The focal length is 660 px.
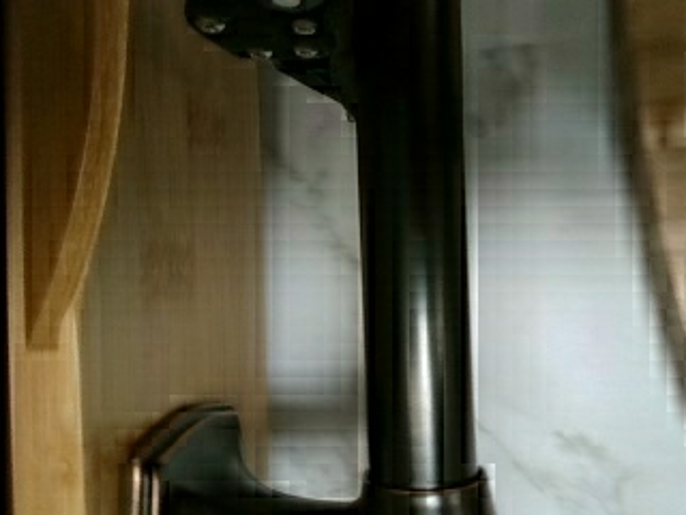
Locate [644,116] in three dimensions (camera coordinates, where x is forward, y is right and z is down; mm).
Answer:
(186, 87, -41)

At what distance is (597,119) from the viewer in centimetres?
20.4

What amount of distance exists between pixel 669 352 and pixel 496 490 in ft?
0.227

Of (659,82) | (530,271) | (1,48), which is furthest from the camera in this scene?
(530,271)

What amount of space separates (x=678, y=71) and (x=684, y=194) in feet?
0.116

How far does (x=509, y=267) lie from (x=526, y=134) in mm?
43

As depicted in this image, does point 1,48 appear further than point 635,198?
No

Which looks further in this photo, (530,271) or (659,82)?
(530,271)

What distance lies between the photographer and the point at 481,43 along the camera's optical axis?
0.212 m

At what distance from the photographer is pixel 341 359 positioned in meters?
0.218

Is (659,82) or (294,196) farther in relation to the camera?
(294,196)

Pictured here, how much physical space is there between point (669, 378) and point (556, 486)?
4.9 cm

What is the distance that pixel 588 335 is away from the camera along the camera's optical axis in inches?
8.02

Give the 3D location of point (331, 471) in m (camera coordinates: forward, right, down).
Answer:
(0.218, -0.004, 0.070)

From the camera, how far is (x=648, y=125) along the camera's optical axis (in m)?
0.185

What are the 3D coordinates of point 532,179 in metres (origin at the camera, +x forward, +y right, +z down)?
(0.208, 0.061, -0.025)

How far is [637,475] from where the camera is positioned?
20.0 cm

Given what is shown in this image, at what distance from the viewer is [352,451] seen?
21.8 centimetres

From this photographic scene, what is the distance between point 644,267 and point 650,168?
0.033m

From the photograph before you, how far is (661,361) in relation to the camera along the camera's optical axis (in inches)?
7.85

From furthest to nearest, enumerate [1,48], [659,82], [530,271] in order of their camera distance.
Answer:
[530,271] > [659,82] > [1,48]

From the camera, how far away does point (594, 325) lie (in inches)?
8.01

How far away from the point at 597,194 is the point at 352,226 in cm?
7.9
